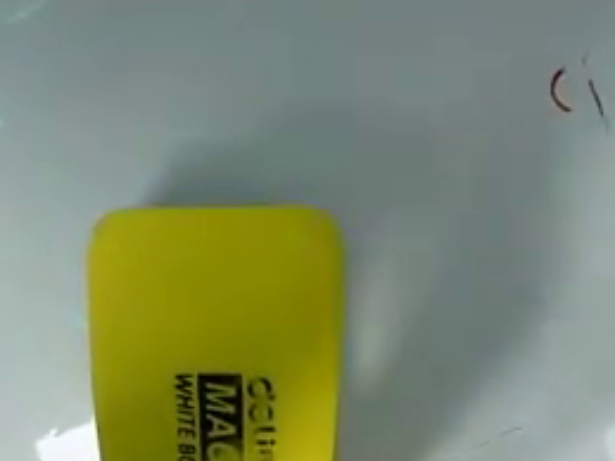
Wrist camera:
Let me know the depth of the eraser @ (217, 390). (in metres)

0.091

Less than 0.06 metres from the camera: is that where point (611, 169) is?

Nope

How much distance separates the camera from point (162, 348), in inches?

3.5

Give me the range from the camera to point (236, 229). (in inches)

3.7

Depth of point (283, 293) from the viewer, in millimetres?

95

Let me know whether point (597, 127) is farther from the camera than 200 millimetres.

Nope

